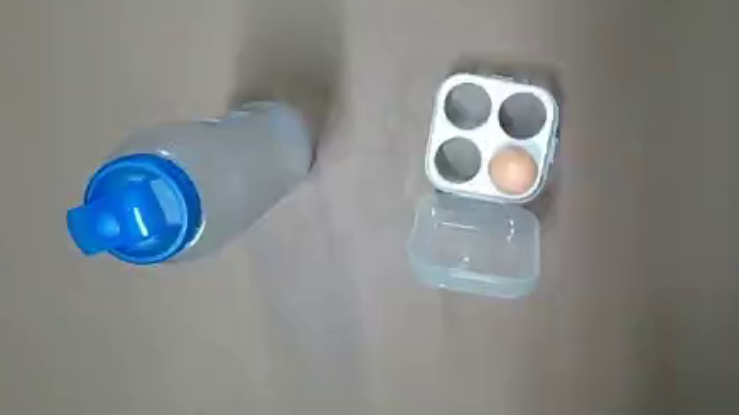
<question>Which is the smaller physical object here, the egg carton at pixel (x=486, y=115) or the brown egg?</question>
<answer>brown egg</answer>
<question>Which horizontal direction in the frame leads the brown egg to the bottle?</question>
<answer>left</answer>
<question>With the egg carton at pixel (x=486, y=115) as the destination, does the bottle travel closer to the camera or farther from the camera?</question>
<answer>farther</answer>
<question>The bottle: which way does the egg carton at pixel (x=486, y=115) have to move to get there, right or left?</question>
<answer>left</answer>
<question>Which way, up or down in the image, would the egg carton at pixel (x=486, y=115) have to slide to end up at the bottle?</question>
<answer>down</answer>
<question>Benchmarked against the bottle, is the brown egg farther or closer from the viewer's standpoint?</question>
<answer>farther</answer>
